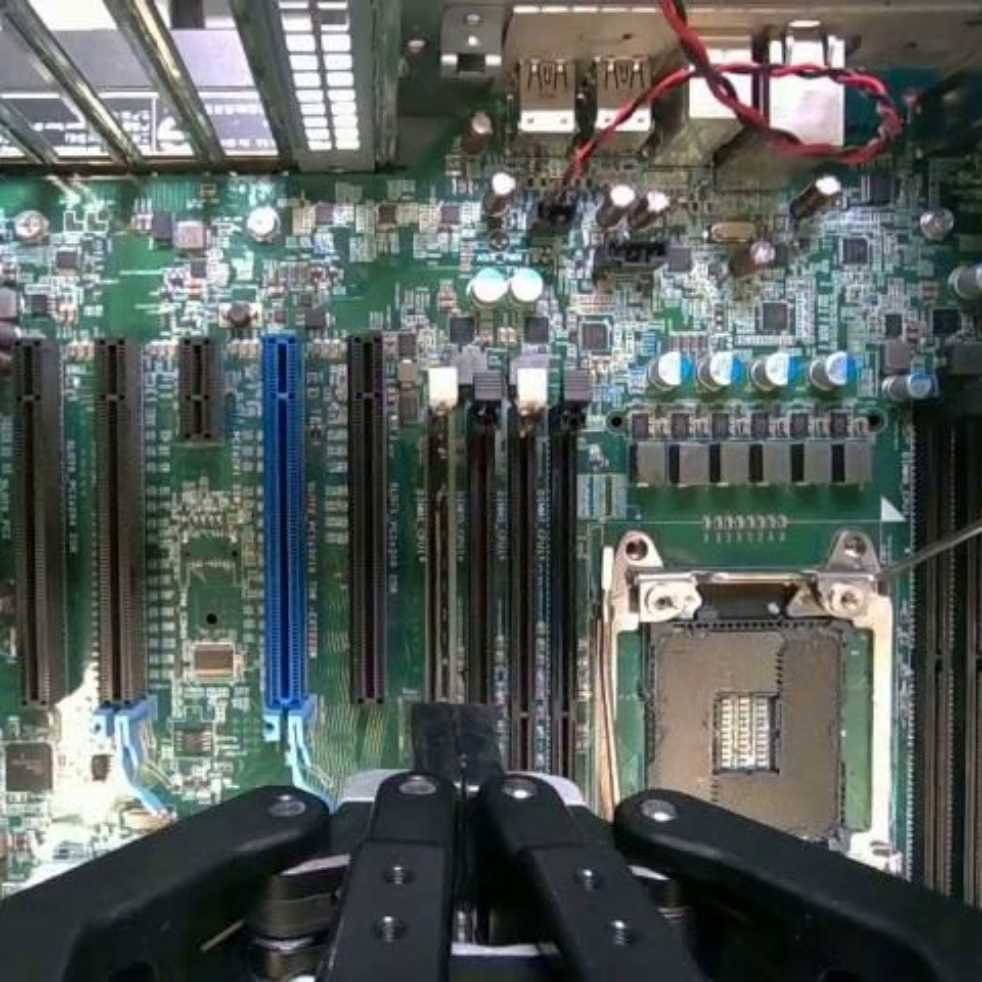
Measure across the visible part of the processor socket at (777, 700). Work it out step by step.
Actual size ~ 7.4 cm
Endpoints: (605, 702), (894, 699)
Apparent size = sqrt((894 - 605)**2 + (702 - 699)**2) = 289 px
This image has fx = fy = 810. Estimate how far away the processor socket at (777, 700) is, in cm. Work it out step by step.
Distance = focal length * actual size / apparent size = 810 * 7.4 / 289 = 20.7 cm
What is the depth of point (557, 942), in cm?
7.6
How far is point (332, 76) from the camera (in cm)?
15.3
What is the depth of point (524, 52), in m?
0.18
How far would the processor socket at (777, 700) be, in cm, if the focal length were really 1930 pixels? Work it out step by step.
Distance = focal length * actual size / apparent size = 1930 * 7.4 / 289 = 49.4 cm
